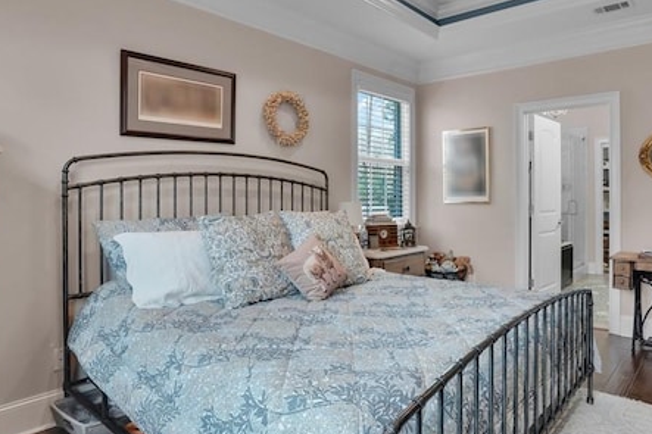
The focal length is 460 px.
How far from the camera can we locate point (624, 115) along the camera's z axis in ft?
12.9

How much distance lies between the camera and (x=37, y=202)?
261cm

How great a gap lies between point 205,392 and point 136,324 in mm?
724

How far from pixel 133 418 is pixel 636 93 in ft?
14.5

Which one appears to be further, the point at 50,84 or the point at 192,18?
the point at 192,18

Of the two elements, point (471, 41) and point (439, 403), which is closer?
point (439, 403)

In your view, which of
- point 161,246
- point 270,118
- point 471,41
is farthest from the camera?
point 471,41

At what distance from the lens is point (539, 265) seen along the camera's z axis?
15.6ft

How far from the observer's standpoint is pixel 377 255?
157 inches

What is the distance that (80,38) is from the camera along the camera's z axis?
2759mm

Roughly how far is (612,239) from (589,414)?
2135 mm

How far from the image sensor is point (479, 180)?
15.9 feet

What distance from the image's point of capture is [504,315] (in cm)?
198

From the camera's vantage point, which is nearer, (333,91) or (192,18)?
(192,18)

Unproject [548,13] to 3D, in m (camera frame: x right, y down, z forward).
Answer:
(1.86, -1.70, 3.71)

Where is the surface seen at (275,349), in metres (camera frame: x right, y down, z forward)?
(-0.17, 0.46, 1.62)

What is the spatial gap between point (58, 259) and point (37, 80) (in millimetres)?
979

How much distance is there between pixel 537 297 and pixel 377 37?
118 inches

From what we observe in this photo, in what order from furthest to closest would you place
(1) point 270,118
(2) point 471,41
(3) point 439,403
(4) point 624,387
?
(2) point 471,41 → (1) point 270,118 → (4) point 624,387 → (3) point 439,403

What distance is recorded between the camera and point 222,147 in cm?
346

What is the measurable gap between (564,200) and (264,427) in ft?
23.0

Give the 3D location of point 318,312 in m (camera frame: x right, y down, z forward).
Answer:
(-0.03, 0.45, 2.16)

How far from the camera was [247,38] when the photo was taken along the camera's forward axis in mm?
3578
